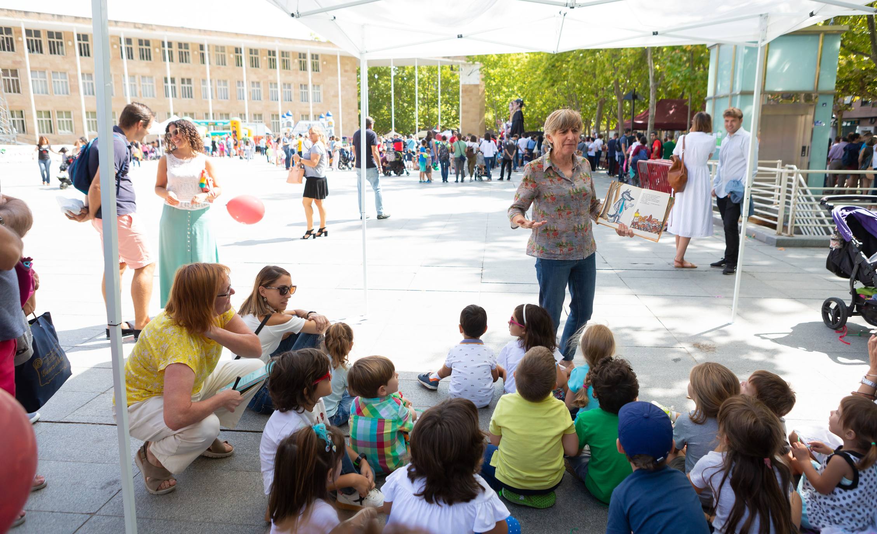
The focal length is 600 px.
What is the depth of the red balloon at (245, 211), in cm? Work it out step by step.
Edges: (227, 209), (264, 209)
Physical span ≈ 36.8 cm
Apparent span = 264 − 227 = 37 px
Distance = focal length × physical span ÷ apparent span = 600 × 36.8 ÷ 37 = 596.8 cm
